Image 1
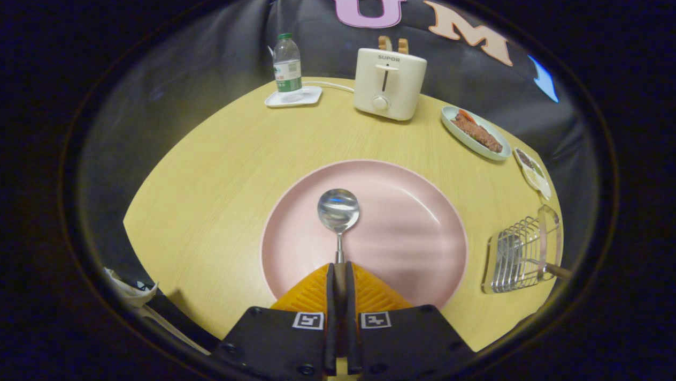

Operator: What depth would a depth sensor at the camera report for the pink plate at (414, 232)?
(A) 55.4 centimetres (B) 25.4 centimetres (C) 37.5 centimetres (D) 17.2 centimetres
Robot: D
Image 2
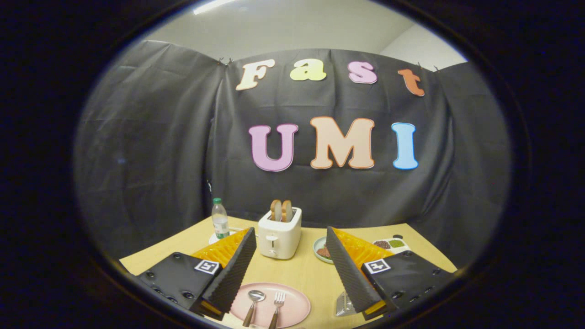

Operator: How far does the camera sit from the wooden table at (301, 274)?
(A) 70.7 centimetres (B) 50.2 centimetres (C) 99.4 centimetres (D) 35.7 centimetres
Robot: D
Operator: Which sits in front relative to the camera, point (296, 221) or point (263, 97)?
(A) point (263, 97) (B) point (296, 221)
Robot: B
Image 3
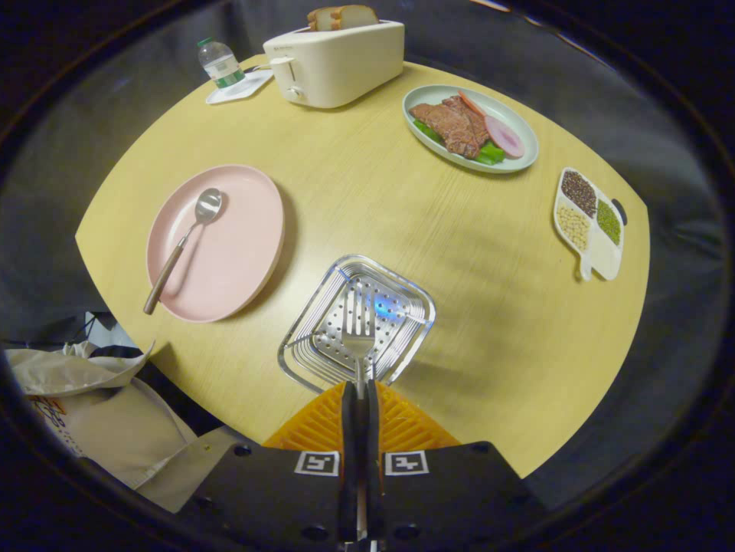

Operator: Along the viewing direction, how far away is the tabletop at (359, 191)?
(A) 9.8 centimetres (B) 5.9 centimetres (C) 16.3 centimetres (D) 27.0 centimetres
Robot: D
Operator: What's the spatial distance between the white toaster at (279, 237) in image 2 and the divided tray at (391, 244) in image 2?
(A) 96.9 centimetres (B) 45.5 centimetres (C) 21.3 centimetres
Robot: B
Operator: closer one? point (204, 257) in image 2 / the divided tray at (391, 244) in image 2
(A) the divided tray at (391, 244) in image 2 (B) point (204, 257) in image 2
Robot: B
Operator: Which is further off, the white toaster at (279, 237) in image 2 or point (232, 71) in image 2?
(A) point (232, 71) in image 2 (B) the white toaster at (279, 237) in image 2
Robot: A
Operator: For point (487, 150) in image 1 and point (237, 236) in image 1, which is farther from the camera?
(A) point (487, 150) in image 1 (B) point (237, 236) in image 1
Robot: A
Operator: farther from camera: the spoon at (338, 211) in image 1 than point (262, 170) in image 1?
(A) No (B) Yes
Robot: A
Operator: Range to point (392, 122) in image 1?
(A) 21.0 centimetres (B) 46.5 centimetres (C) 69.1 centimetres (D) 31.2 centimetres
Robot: D
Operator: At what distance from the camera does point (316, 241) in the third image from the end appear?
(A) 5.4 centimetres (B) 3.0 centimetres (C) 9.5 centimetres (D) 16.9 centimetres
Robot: D
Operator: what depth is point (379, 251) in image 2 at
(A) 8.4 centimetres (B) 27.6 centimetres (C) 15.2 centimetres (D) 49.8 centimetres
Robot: A
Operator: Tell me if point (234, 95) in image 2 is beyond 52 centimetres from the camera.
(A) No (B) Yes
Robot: B
